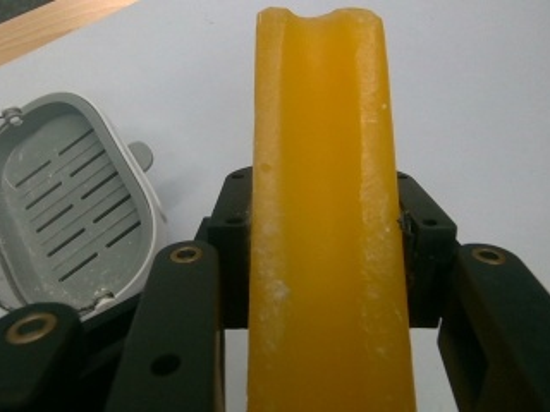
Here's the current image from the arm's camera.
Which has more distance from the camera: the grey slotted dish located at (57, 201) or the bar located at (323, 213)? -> Looks like the grey slotted dish.
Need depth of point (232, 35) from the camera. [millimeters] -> About 299 millimeters from the camera.
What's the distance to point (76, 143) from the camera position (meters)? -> Looks like 0.220 meters.
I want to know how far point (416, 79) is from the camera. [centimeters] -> It's about 28.6 centimeters away.
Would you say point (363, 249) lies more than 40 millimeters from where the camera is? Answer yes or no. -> yes
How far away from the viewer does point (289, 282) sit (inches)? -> Approximately 2.9 inches.
